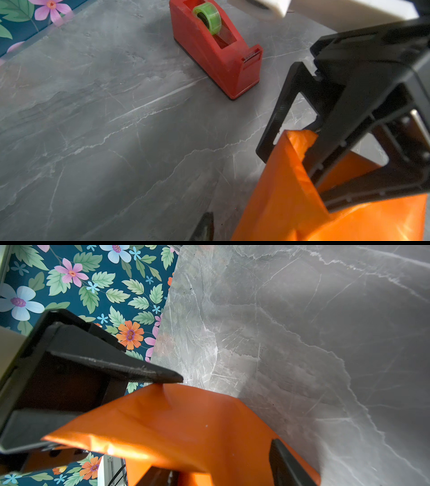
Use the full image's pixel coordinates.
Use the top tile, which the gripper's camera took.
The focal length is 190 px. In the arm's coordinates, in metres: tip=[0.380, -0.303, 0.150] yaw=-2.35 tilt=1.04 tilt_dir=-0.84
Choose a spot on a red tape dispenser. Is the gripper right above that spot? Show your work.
Red tape dispenser: pixel (214, 44)
Going straight down, the gripper lands at: (225, 234)
Gap right in the image ≈ -0.025 m
Gap up in the image ≈ 0.205 m
Image right, in the arm's axes = (cos(yaw), sin(yaw)) = (cos(-2.35), sin(-2.35)) = (-0.703, -0.711)
Image up, in the arm's axes = (-sin(yaw), cos(yaw)) = (0.711, -0.703)
Move = gap right × image right + gap up × image up = -0.025 × (-0.703, -0.711) + 0.205 × (0.711, -0.703) = (0.163, -0.126) m
Goal = tip + move = (0.380, -0.303) + (0.163, -0.126) = (0.543, -0.429) m
Length of the move = √(0.163² + (-0.126)²) = 0.206 m
Lined up (within 0.02 m)? 0.206 ≥ 0.02, so no
